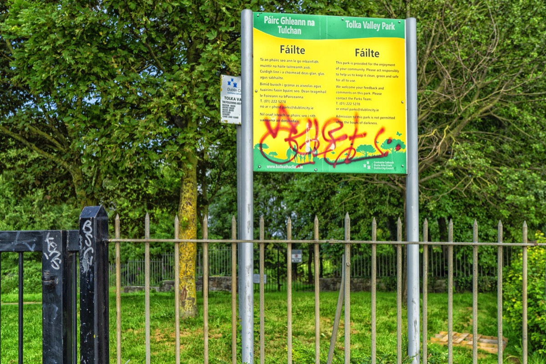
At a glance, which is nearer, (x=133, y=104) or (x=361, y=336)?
(x=361, y=336)

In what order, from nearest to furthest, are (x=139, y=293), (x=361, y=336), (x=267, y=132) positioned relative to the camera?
(x=267, y=132)
(x=361, y=336)
(x=139, y=293)

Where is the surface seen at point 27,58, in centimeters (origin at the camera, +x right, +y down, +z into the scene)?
(-534, -268, 1127)

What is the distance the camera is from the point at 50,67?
10.2m

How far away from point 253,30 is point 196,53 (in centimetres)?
743

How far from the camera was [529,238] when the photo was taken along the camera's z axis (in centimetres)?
1251

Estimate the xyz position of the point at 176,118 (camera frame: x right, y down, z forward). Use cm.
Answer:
(-225, -148, 1205)

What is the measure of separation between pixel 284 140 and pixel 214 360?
163 inches

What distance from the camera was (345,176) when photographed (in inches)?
610

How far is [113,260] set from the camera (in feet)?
85.5

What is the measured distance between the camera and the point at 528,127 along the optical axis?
13633 millimetres

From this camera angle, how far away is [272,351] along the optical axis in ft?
27.3

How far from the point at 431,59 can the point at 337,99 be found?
29.8 feet

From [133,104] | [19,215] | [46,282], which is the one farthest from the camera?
[19,215]

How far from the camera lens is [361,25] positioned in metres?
5.37

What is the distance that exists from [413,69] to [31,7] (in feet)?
27.8

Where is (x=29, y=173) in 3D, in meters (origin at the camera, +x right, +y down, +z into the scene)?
(-7.12, -0.26, 15.14)

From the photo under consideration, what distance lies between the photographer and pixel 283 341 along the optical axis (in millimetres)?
9016

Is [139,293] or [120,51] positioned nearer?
[120,51]

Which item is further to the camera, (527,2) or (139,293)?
(139,293)

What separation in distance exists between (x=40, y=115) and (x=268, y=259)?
14000mm

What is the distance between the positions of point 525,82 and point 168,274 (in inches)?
677

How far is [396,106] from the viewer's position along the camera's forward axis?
211 inches
